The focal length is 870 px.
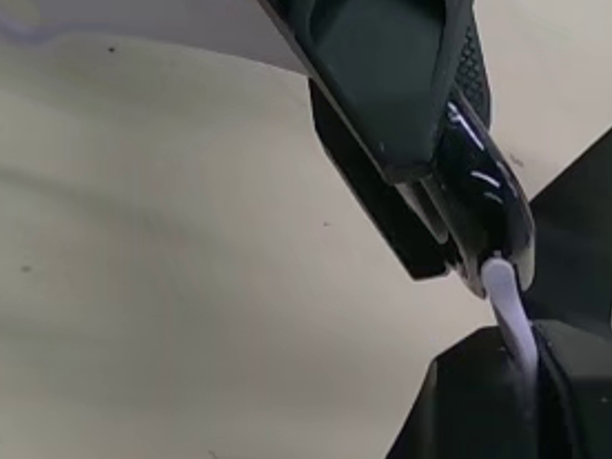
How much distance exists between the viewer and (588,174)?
30.1 centimetres

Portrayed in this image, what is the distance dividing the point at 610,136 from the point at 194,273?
5.98 inches

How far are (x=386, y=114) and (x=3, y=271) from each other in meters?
0.133

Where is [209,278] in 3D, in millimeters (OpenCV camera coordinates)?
(-24, 13, 228)

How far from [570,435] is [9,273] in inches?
6.16

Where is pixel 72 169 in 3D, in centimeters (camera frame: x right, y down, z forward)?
(-5.7, -1.5, 22.8)

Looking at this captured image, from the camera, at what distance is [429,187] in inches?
3.69

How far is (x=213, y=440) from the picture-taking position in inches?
7.75

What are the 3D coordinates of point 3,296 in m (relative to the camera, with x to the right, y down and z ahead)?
(-0.063, 0.014, 0.194)

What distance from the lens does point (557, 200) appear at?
0.311 metres

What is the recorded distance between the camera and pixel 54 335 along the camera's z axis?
19.4 centimetres

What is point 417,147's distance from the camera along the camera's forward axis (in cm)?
8.9

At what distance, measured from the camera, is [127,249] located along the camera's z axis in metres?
0.220

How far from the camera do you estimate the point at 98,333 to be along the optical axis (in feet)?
0.657

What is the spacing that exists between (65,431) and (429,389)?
0.403 ft

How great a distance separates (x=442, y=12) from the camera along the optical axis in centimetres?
8.9
